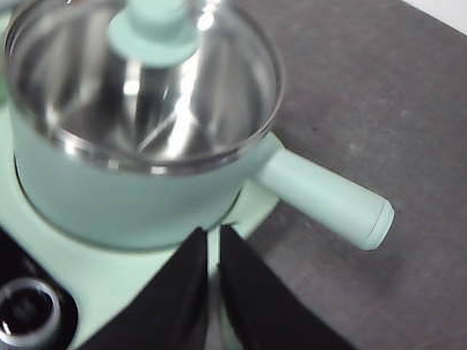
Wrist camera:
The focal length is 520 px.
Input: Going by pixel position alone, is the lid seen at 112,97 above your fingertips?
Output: Yes.
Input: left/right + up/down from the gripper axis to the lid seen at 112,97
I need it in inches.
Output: You'd move 2.6 in to the left and 1.6 in down.
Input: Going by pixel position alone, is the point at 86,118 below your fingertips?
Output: No.
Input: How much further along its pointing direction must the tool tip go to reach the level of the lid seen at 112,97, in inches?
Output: Roughly 8.8 in ahead of the tips.
